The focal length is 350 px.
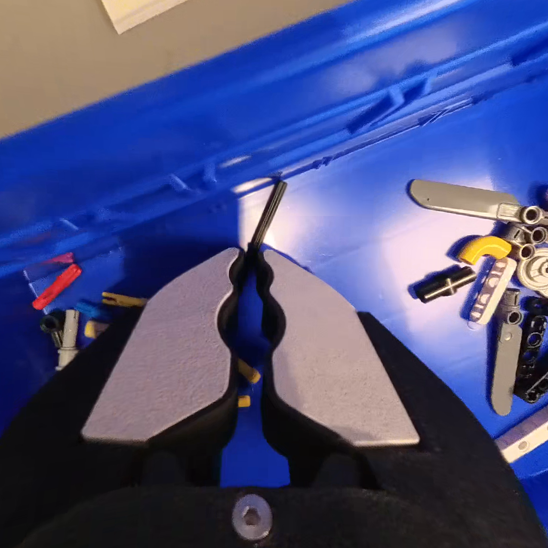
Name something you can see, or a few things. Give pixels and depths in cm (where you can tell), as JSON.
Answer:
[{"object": "blue bin", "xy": [331, 113]}, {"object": "thin black axle", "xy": [268, 216], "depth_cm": 14.2}]

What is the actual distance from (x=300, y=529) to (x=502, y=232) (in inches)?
6.16

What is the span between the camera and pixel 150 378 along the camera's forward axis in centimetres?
7.3

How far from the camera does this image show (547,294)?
164mm

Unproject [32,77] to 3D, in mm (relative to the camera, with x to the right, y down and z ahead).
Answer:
(-92, -74, 126)

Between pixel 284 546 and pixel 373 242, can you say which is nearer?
pixel 284 546

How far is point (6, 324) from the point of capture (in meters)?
0.119

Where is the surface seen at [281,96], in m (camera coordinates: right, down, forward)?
(0.001, -0.025, 0.049)

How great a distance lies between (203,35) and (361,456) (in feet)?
0.485

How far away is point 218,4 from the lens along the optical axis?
130mm

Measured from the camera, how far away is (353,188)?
0.148m

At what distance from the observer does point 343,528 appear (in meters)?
0.049

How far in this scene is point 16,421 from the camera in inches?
2.46

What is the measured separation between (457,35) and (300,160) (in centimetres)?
6.2

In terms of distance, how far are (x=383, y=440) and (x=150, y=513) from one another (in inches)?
1.65

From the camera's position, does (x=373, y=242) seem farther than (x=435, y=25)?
Yes

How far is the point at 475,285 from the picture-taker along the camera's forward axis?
0.164 metres
